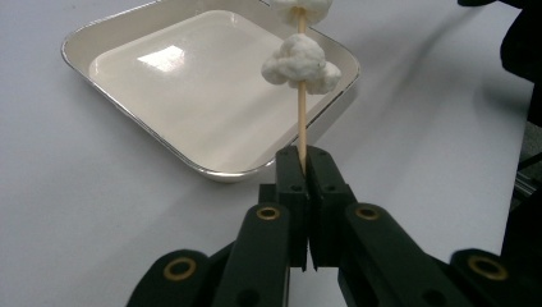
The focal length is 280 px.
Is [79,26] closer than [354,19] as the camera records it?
Yes

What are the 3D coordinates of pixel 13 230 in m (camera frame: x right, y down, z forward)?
(-0.107, 0.032, 0.115)

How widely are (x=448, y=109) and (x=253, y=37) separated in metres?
0.163

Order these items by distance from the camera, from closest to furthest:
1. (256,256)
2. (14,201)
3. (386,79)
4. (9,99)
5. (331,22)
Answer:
1. (256,256)
2. (14,201)
3. (9,99)
4. (386,79)
5. (331,22)

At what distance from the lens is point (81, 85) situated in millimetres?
169

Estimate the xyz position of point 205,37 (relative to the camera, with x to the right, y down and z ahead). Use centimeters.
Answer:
(-5.1, -9.0, 21.5)

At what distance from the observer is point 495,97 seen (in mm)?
232

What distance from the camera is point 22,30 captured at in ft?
0.623

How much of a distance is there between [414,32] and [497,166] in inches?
6.56

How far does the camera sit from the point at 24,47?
0.180 meters

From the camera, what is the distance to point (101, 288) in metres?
0.107

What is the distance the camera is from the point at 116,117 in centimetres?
15.8

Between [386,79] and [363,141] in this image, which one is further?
[386,79]

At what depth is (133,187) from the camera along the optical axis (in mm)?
134

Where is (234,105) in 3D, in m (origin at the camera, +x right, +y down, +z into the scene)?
(-0.023, -0.031, 0.176)

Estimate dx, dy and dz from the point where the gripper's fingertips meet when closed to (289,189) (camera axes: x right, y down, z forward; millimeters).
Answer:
(-4, 3, -36)

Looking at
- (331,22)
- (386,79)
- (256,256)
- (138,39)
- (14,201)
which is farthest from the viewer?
(331,22)

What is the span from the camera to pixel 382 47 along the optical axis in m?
0.254

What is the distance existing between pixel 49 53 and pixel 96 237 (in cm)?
13.9

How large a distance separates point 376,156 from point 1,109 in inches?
8.40

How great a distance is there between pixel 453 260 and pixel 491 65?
290 mm

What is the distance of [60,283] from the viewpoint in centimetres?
10.6

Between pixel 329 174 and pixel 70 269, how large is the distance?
10.8 cm

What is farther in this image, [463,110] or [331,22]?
[331,22]

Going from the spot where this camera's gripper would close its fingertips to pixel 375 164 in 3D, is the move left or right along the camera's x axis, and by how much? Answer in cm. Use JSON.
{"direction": "right", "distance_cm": 5.3}

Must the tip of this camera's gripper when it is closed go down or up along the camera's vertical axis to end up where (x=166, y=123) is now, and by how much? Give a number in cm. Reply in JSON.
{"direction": "up", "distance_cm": 2.5}

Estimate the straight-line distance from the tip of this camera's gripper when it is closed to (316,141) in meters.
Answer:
0.063
